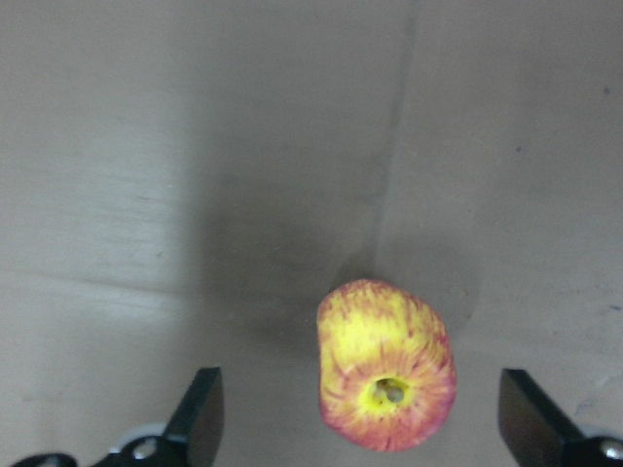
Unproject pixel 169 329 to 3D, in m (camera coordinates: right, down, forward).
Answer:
(-0.075, 0.049, 0.235)

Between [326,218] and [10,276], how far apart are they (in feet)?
0.539

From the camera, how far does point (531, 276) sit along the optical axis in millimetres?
234

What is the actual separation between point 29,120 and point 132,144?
0.050 meters

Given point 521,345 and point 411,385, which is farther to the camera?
point 521,345

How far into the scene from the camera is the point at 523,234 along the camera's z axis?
0.753 feet

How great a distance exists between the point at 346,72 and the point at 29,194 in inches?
6.48

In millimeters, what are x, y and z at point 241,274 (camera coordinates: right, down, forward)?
(-37, 20, 230)

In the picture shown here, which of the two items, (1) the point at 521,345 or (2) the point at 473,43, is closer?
(2) the point at 473,43

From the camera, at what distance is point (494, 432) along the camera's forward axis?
0.252 meters

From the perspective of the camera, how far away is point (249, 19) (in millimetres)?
205

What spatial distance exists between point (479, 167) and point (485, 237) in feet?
0.117

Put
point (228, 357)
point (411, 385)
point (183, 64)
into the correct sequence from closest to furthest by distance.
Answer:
point (411, 385)
point (183, 64)
point (228, 357)

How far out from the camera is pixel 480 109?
216 mm

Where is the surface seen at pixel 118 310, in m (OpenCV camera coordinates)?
(-0.101, 0.039, 0.233)

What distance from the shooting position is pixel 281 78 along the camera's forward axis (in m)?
0.210

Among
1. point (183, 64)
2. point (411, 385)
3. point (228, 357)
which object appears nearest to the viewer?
point (411, 385)

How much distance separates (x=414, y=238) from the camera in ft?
0.748

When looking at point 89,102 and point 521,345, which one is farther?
point 521,345

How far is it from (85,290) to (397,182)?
16.8cm

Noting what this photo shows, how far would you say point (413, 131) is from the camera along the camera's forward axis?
218 mm

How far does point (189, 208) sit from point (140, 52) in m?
0.075

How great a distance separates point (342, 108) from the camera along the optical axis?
21.5 centimetres
